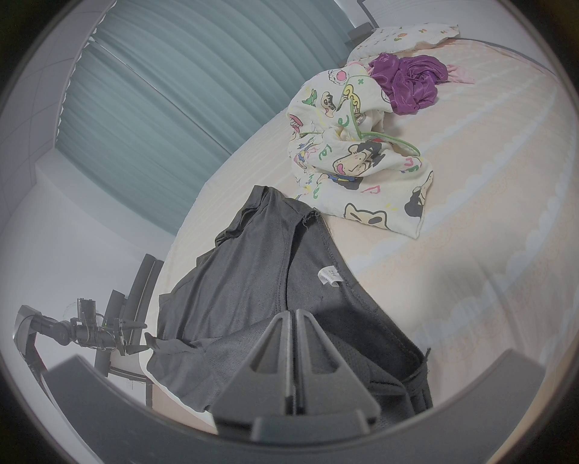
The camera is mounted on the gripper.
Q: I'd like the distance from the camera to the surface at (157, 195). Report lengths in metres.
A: About 1.633 m
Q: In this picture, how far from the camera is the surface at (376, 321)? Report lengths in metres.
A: About 0.095 m
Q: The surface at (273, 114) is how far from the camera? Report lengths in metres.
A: About 1.235 m
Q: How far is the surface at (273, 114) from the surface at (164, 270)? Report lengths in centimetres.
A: About 149.2 cm
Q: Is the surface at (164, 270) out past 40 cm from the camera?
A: Yes
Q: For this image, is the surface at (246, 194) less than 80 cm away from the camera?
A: Yes
